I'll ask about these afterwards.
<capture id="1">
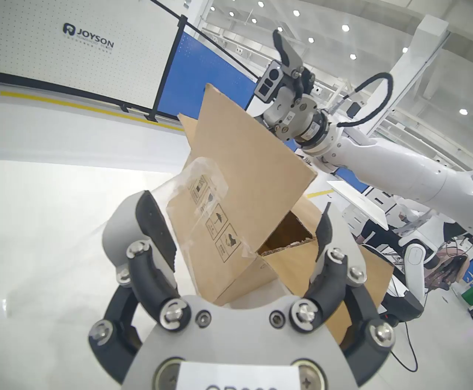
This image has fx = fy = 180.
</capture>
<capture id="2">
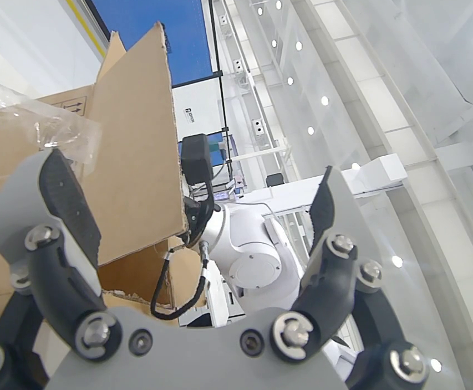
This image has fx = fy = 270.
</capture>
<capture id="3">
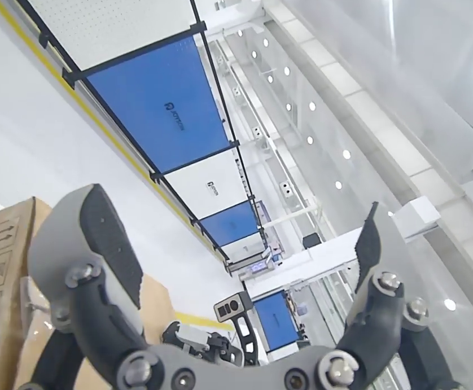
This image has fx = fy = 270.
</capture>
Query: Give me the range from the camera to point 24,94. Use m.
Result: 1.57 m
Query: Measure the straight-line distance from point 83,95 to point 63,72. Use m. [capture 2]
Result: 1.79 m
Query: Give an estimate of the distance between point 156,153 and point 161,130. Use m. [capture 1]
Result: 0.58 m
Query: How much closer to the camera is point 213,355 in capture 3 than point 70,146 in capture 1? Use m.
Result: 0.82 m
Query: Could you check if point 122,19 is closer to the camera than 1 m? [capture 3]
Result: no
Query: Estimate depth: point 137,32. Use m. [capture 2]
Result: 2.23 m
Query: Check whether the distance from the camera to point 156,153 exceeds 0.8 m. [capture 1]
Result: yes
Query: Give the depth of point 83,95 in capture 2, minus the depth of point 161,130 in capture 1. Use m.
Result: -1.89 m
